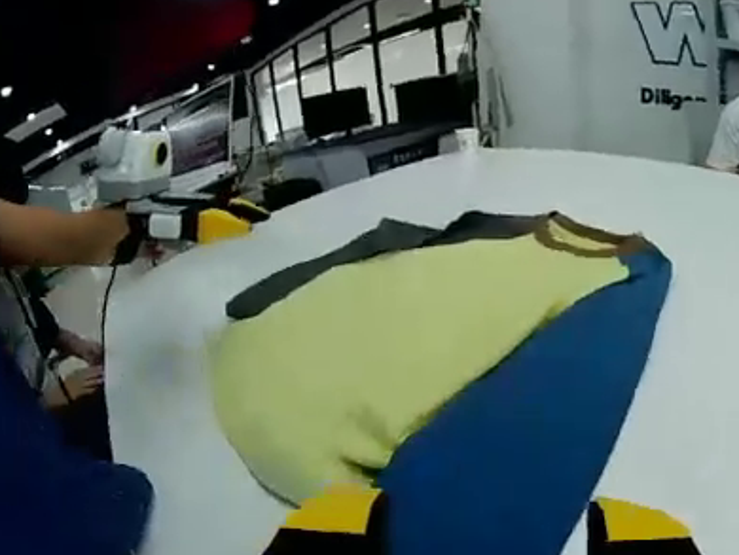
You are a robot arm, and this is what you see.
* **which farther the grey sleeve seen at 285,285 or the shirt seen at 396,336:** grey sleeve
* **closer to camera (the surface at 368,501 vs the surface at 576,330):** surface at 368,501
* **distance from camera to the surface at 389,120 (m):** 4.494
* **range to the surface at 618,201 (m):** 0.550
